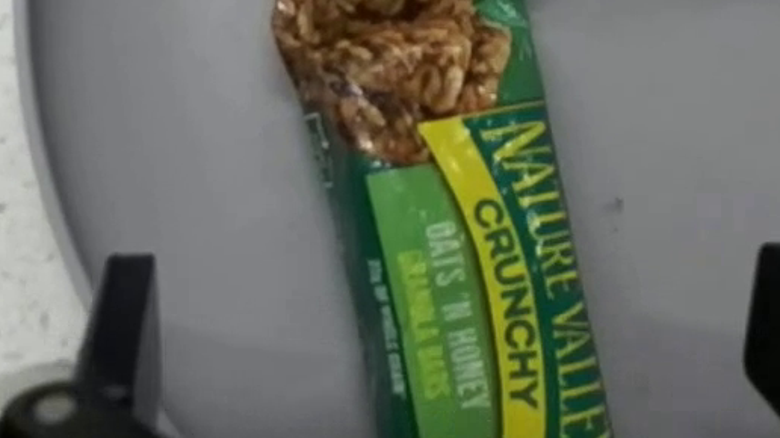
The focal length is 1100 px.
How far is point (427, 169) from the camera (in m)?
0.187
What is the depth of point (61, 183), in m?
0.200
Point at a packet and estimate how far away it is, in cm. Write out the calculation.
Location: (401, 35)
Edge pixels: (343, 251), (568, 211)
Size in pixels = sqrt((568 - 343)^2 + (251 - 211)^2) = 229 px
Physical size ≈ 3.9 cm
Depth = focal length * physical size / size in pixels = 1100 * 3.9 / 229 = 18.7 cm
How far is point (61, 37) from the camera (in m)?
0.202
